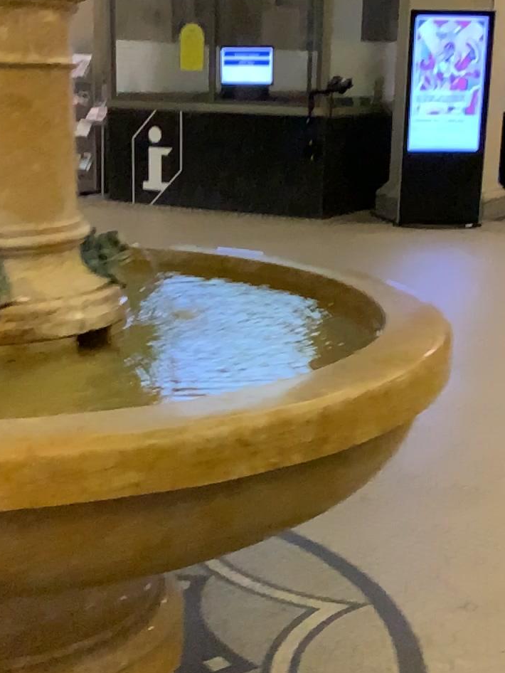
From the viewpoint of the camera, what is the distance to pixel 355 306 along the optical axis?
8.39ft

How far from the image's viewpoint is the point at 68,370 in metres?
2.16

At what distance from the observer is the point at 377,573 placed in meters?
2.92

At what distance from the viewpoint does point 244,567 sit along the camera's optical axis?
2.91 metres

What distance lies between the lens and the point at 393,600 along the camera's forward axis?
2.77 m

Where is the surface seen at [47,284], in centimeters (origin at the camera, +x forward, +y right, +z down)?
(213, -39, -10)

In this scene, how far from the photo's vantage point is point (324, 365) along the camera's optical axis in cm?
181

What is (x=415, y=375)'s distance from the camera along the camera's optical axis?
71.6 inches

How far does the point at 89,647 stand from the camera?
2221 millimetres

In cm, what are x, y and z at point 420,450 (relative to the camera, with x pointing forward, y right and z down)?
(384, 57, 39)

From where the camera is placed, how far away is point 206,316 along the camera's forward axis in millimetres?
2443

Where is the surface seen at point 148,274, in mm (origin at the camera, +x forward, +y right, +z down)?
(2550, -235, -140)
